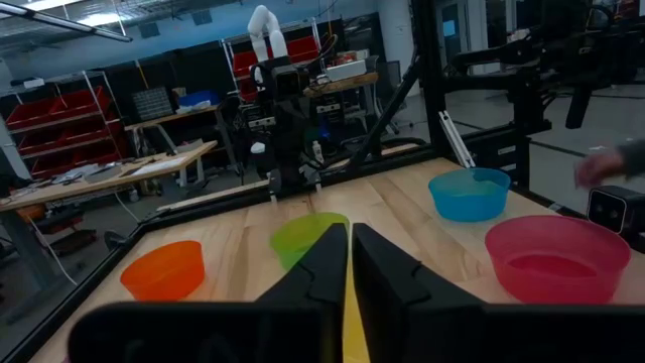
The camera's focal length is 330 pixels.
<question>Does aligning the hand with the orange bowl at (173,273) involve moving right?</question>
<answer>No.</answer>
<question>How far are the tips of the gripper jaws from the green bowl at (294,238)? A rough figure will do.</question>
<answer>42 cm.</answer>
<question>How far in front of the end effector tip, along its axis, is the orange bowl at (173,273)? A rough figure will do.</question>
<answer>29 cm.</answer>
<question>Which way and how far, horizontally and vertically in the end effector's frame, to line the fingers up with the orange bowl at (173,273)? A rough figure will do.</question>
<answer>Left: 23 cm, down: 22 cm.</answer>
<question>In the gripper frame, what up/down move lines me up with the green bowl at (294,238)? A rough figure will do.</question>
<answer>Down: 20 cm.</answer>
